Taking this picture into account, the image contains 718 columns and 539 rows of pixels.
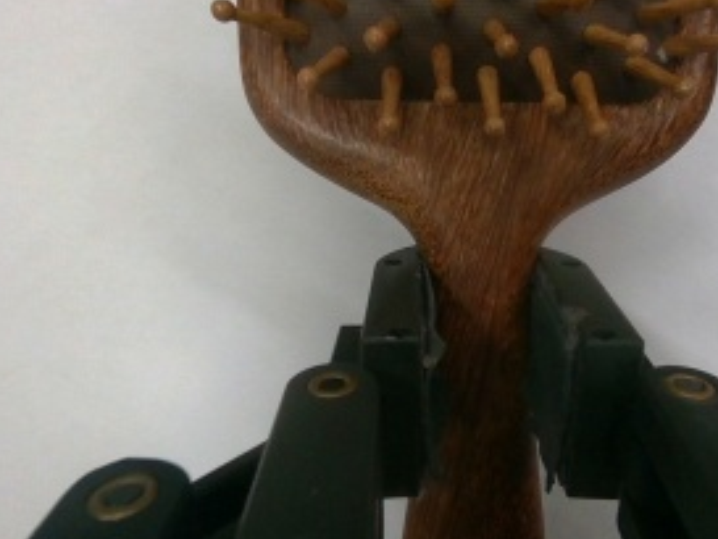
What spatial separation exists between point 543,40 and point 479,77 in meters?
0.011

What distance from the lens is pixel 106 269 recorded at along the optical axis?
0.513ft

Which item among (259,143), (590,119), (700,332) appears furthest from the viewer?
(259,143)

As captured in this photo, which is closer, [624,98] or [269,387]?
[624,98]

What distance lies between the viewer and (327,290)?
149mm

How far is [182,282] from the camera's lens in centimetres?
15.3

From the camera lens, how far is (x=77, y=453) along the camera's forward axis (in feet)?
0.468

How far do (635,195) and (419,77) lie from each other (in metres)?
0.094

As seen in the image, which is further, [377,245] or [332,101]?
[377,245]

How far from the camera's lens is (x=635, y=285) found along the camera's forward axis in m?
0.141

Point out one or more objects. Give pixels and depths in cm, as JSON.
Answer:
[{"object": "hairbrush", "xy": [477, 148], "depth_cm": 8.1}]

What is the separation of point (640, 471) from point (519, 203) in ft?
0.127

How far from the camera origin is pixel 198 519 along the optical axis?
0.206ft

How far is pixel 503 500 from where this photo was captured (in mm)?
80

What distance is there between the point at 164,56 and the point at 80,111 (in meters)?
0.029

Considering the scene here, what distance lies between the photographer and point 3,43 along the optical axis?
18.2cm

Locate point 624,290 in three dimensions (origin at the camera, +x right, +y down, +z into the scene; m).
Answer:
(0.069, 0.005, 0.141)

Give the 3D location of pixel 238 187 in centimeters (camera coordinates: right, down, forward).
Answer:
(-3.3, -2.2, 16.0)
